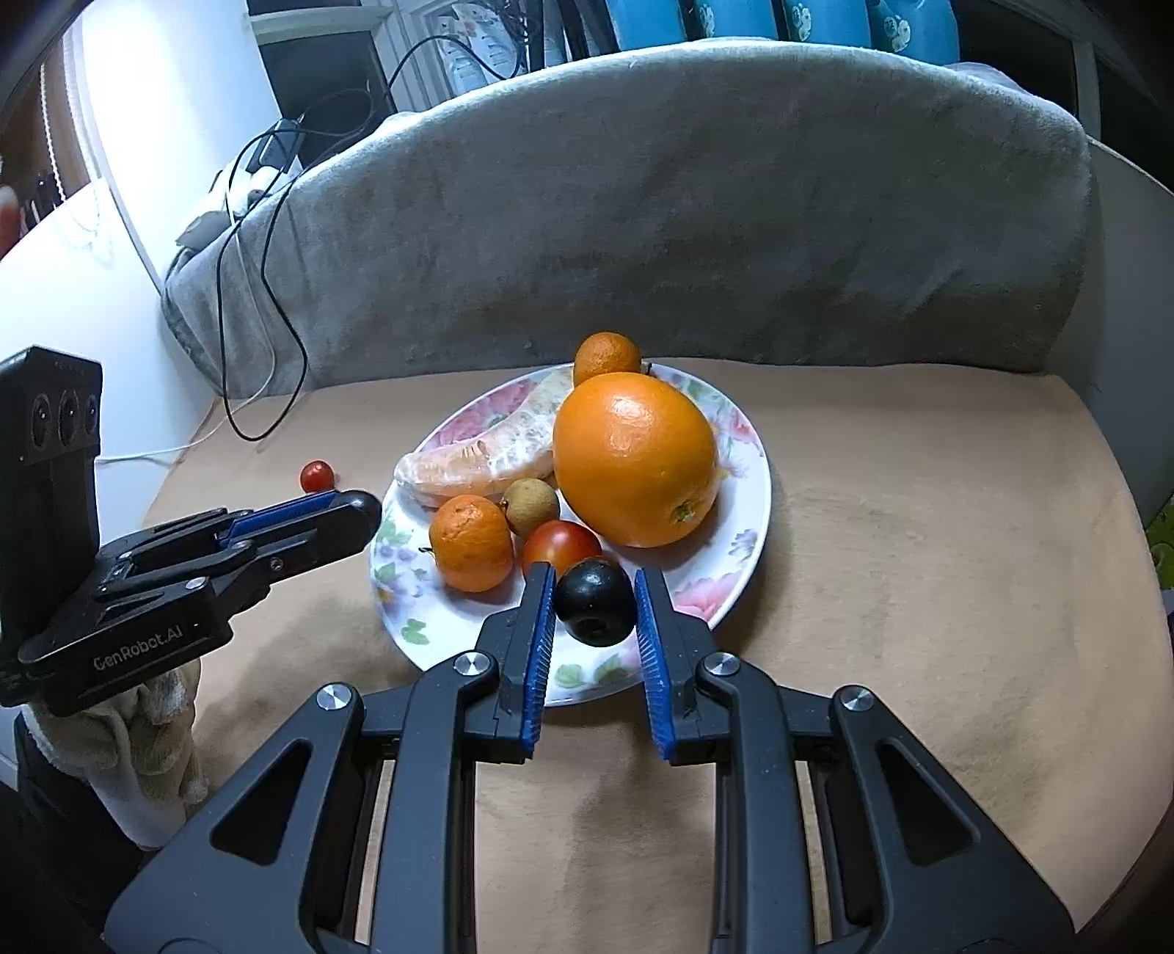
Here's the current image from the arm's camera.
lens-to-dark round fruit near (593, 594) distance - 10.7 cm
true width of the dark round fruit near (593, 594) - 2.0 cm
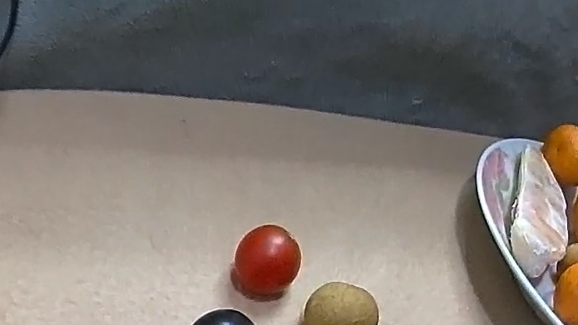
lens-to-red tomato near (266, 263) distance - 17.9 cm
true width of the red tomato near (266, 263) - 2.4 cm
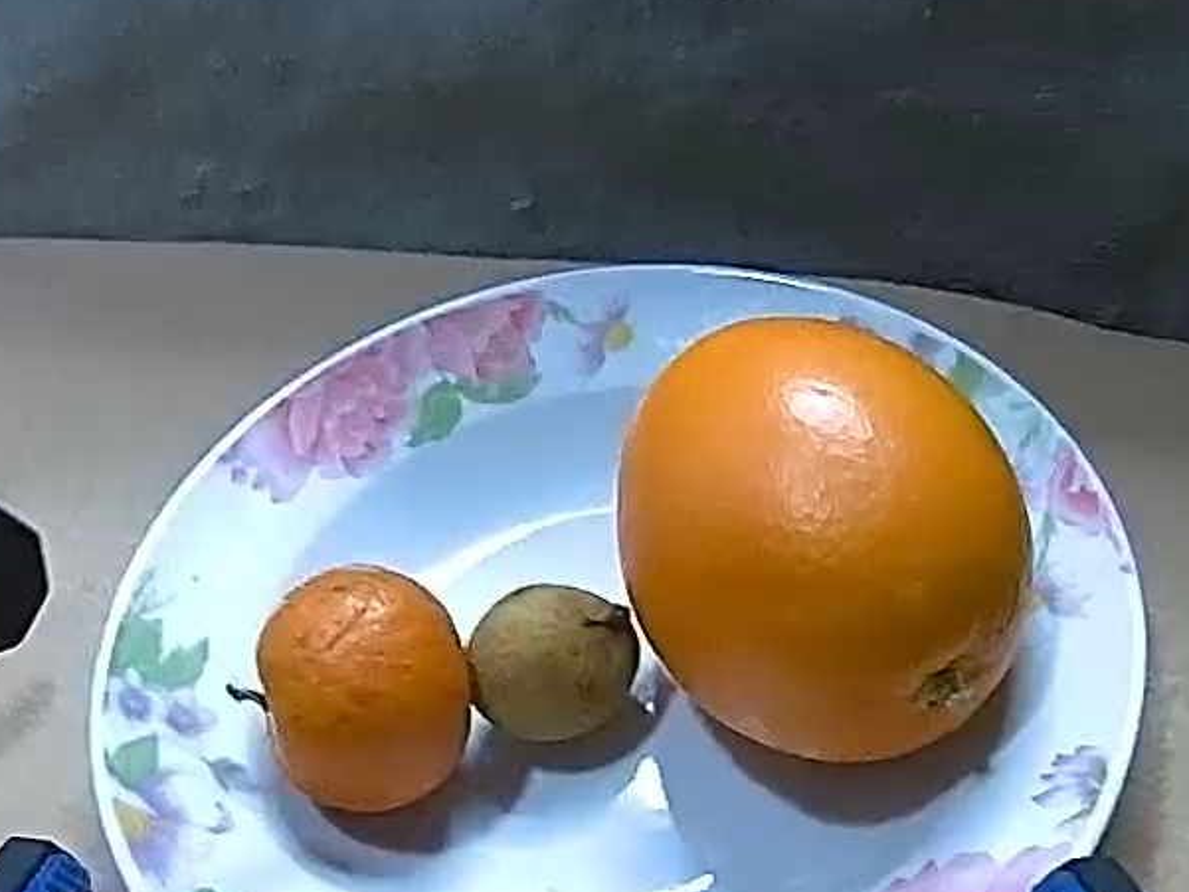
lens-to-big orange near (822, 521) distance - 16.3 cm
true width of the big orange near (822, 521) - 6.2 cm
